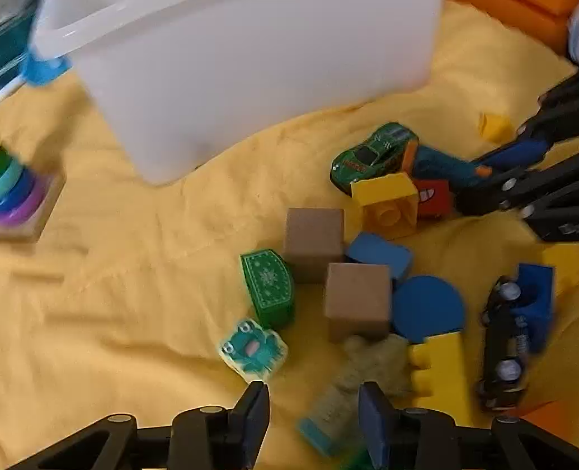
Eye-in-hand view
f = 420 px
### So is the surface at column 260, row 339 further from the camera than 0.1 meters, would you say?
yes

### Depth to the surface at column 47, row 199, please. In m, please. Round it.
Maybe 0.29 meters.

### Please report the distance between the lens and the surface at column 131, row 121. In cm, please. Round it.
It's roughly 23 centimeters from the lens.

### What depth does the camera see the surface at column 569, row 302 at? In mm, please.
It's roughly 180 millimeters from the lens.

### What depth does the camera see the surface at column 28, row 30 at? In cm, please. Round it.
About 43 centimeters.

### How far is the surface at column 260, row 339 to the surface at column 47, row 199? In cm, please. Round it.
roughly 22 centimeters

